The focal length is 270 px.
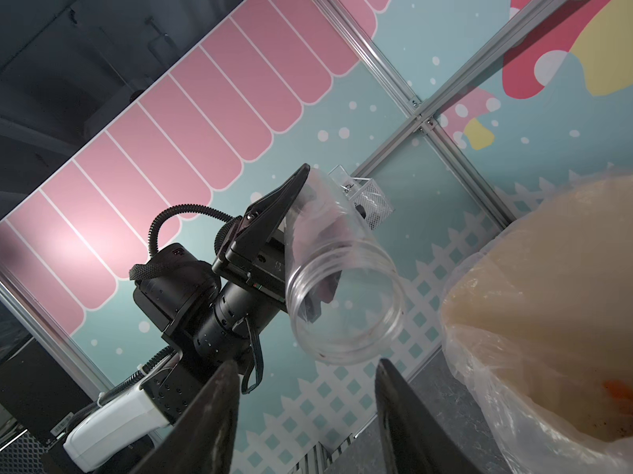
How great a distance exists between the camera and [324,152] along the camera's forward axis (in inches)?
27.08

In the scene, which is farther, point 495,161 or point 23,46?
point 23,46

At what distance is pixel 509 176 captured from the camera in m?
0.631

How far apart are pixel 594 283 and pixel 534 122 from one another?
0.366 m

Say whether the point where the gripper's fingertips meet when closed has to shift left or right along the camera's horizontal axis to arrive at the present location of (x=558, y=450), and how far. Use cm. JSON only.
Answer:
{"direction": "right", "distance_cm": 12.7}

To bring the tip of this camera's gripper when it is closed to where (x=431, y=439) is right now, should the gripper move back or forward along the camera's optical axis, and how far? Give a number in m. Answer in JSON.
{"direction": "back", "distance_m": 0.033}

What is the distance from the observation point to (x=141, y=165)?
2.131ft

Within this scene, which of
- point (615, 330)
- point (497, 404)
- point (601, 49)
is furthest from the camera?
point (601, 49)

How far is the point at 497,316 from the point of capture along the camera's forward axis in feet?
0.911

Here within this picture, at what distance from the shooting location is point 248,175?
67.3 cm

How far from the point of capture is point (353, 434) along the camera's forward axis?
701 mm

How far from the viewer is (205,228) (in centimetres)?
66.9

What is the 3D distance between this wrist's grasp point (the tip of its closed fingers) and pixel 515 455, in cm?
18.0

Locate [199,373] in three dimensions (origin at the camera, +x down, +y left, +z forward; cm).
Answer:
(12.6, 11.7, 26.4)

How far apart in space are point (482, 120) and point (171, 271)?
65.2cm

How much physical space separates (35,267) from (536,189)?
118.5 cm

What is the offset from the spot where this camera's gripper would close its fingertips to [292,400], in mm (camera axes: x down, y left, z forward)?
(349, 63, 604)

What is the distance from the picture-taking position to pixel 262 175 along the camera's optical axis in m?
0.677

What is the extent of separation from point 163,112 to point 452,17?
2.169 ft

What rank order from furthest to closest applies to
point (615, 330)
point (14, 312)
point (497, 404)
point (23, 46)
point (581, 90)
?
point (23, 46), point (14, 312), point (581, 90), point (615, 330), point (497, 404)

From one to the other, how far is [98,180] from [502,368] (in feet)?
2.746

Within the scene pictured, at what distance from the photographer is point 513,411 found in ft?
0.557

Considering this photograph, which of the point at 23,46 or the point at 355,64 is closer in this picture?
the point at 355,64

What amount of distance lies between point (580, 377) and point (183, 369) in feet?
1.266

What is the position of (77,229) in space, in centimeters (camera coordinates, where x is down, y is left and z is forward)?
(-1.7, 59.2, 63.8)

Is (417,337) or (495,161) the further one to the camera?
(417,337)

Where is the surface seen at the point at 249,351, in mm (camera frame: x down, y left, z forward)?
(107, 68, 266)
